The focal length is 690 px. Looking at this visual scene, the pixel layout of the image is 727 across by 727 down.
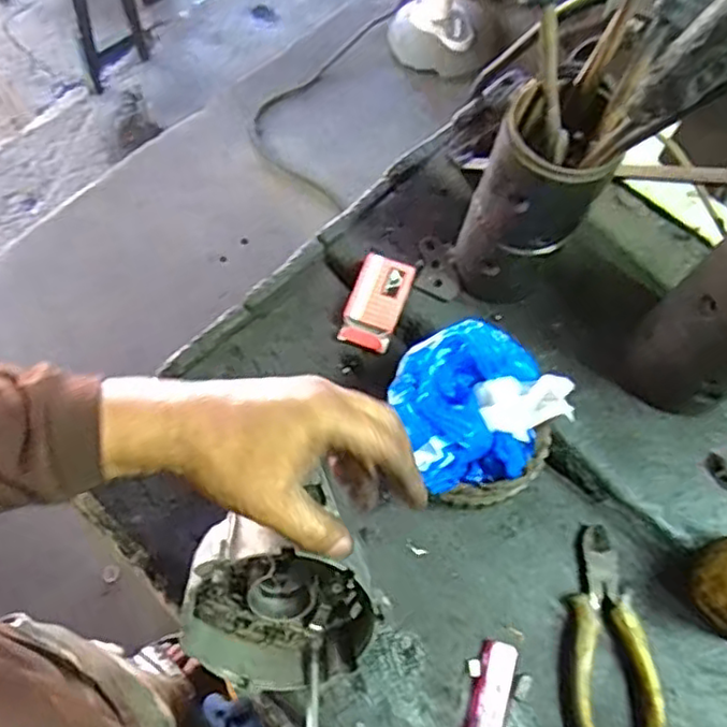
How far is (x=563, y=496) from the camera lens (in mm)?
553

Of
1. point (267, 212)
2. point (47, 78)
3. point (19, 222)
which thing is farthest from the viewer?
point (47, 78)

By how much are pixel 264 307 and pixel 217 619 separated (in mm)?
262

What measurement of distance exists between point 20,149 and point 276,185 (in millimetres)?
910

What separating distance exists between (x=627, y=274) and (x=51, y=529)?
1.085 meters

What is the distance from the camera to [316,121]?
182.4 centimetres

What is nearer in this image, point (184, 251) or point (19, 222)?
point (184, 251)

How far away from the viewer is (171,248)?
1.608 meters

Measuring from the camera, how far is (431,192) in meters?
0.661

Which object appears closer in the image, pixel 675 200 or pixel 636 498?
pixel 636 498

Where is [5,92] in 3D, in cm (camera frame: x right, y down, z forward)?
(-120.6, -91.2, 228.6)

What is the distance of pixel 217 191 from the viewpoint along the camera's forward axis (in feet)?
5.356

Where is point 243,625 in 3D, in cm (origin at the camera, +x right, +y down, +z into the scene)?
(-8.2, 17.8, 46.1)

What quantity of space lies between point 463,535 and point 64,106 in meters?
2.060

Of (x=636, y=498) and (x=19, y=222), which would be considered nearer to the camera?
(x=636, y=498)

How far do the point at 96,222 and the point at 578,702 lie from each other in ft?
4.817

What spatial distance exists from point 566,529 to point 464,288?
0.700 ft

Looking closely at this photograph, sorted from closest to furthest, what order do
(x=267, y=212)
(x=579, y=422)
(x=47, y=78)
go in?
(x=579, y=422), (x=267, y=212), (x=47, y=78)

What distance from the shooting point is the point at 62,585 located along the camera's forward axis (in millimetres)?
1250

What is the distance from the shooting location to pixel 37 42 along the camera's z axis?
85.24 inches

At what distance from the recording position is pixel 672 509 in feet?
1.794

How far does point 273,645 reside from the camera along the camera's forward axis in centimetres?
47.3

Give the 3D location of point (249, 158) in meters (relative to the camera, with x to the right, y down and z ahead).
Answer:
(-0.270, -0.484, 1.640)
